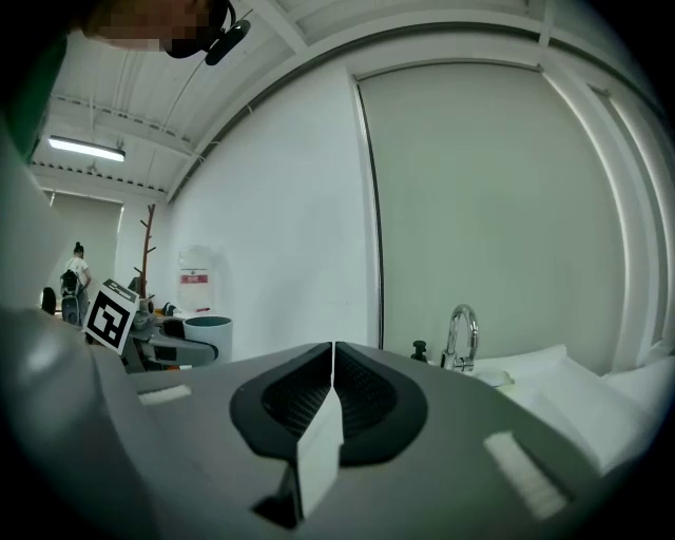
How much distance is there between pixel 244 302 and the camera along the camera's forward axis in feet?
2.845

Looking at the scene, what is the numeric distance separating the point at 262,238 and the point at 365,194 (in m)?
0.580

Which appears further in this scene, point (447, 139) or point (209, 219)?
point (209, 219)

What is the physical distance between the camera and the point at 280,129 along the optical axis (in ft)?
2.824

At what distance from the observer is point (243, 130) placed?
45.00 inches

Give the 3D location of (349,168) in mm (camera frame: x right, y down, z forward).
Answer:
(63, -407, 608)

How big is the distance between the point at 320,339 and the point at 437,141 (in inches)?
41.99

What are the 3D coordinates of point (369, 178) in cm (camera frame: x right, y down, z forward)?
(14.7, -36.3, 61.3)

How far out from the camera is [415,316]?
597mm

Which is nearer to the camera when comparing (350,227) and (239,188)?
(350,227)

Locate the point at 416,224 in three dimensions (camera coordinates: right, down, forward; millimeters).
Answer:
(345, -174, 621)

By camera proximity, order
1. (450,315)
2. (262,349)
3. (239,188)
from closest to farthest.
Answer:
1. (450,315)
2. (262,349)
3. (239,188)

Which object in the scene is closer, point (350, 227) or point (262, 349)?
point (350, 227)

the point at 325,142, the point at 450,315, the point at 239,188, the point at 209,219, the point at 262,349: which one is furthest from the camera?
the point at 209,219

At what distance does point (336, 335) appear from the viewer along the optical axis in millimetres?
591

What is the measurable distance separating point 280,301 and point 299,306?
118 mm

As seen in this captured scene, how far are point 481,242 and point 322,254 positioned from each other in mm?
651

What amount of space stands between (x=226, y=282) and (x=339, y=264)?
85.6 centimetres

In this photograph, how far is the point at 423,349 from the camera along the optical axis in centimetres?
41.9

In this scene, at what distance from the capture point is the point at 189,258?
0.892m

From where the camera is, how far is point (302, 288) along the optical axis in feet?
2.215

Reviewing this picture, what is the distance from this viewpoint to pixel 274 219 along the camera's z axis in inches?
30.78

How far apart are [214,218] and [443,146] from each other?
1660mm
